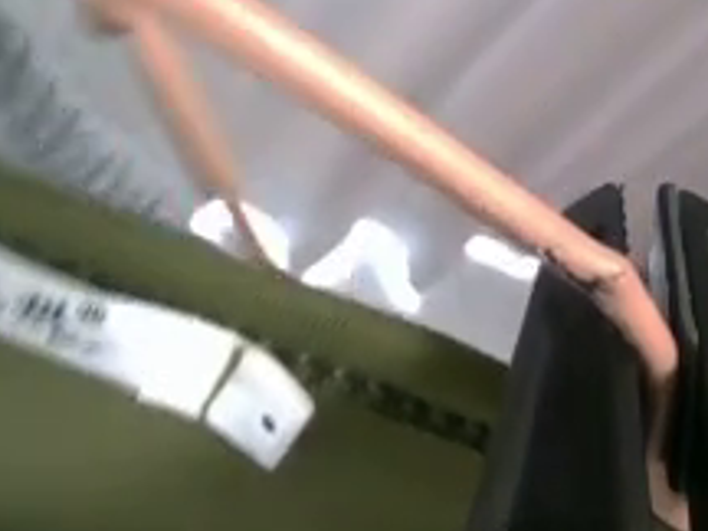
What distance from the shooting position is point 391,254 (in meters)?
1.547

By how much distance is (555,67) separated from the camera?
1188 mm

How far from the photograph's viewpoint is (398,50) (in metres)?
1.119

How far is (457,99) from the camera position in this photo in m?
1.219

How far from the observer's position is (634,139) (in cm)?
136.5

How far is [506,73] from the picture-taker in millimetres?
1188

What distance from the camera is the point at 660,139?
1376 mm

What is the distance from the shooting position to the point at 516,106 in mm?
1254

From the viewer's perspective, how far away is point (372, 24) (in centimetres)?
107.5
